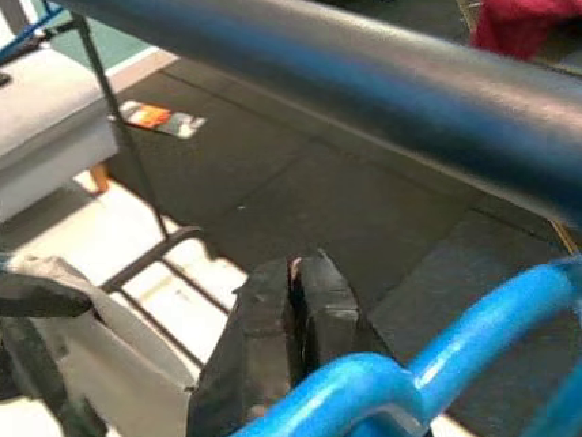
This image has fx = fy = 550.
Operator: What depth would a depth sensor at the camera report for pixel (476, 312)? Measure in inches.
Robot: 3.1
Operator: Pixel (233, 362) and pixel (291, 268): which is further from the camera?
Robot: pixel (291, 268)
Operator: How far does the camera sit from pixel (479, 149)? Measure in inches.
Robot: 3.5
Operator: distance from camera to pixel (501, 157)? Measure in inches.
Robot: 3.5
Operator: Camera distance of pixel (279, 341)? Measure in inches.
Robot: 2.9
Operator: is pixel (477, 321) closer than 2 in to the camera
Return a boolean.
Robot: False
